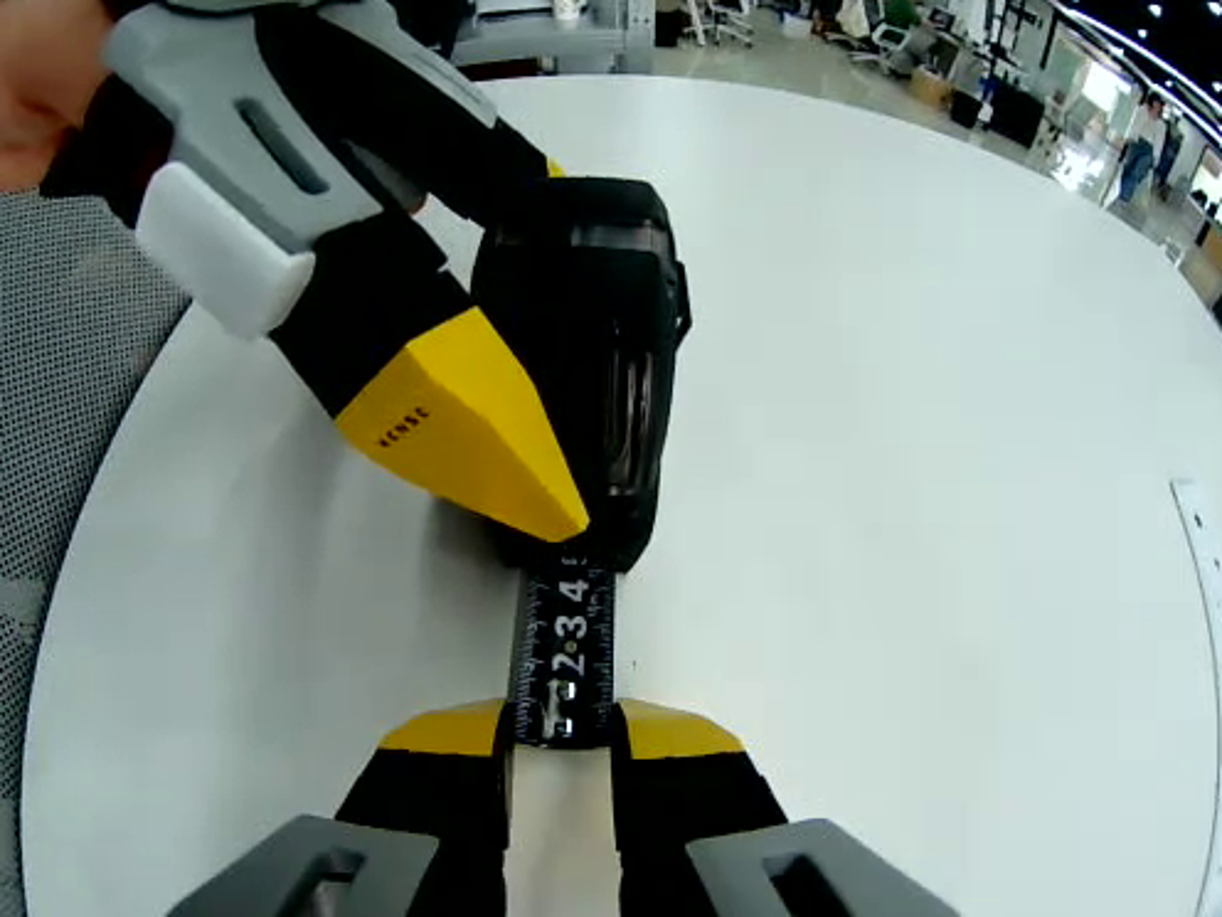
Query: From this photo, how wide is the tape measure at pixel column 562, row 659, in millimetres? No need to be exact.
Result: 23 millimetres
